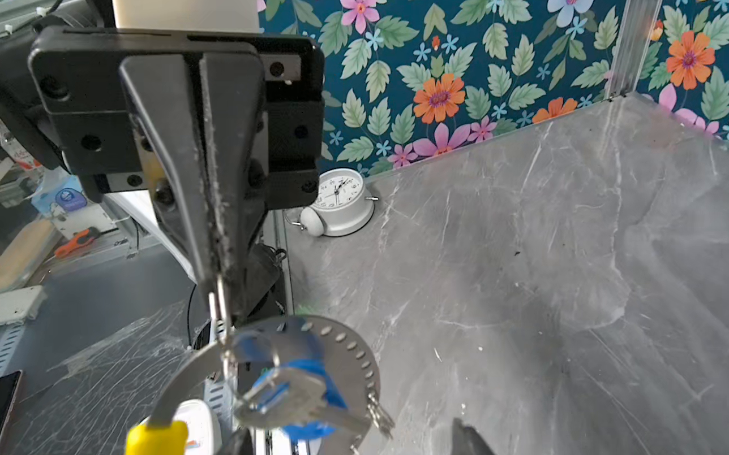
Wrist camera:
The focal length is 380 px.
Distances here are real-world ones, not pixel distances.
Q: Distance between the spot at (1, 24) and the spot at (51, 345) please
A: approximately 43.8 centimeters
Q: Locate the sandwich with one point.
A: sandwich not visible
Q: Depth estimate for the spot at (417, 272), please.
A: approximately 56.0 centimeters
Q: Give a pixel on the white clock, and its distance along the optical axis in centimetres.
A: (339, 201), 63.5 centimeters
